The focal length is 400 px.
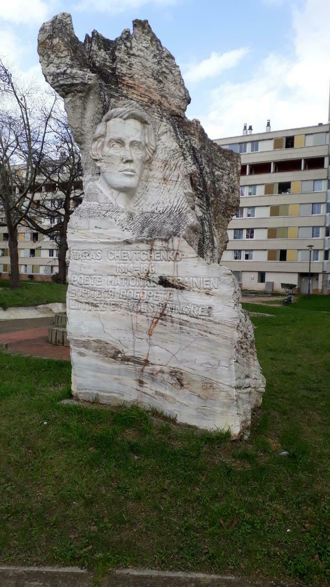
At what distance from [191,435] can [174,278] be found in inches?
57.4

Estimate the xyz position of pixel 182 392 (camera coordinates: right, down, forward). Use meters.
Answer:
(0.17, 0.95, 3.84)

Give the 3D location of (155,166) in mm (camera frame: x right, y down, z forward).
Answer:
(-107, -1380, 4340)

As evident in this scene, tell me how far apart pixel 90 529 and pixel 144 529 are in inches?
14.5

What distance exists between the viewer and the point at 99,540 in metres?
2.62

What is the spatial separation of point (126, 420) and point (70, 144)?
1682 cm

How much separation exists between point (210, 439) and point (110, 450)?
897mm

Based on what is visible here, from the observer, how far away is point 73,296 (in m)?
4.30

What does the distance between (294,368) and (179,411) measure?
3.79 metres

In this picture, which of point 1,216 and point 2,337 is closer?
point 2,337

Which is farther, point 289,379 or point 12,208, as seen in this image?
point 12,208

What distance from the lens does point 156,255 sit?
12.8 feet

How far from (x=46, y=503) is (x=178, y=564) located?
3.53ft

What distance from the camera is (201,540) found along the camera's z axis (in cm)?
264

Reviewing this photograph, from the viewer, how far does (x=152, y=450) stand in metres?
3.47

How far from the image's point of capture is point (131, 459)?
3354mm

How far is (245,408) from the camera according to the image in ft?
12.7

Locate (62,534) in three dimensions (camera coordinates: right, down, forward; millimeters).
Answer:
(-684, 1612, 2672)

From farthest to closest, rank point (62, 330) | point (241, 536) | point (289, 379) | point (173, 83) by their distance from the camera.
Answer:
point (62, 330) > point (289, 379) > point (173, 83) > point (241, 536)

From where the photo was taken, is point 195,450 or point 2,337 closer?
point 195,450

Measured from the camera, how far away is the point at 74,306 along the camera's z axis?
14.1 ft

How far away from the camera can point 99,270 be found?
13.7ft

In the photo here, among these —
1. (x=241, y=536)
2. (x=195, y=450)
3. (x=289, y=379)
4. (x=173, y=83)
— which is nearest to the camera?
(x=241, y=536)
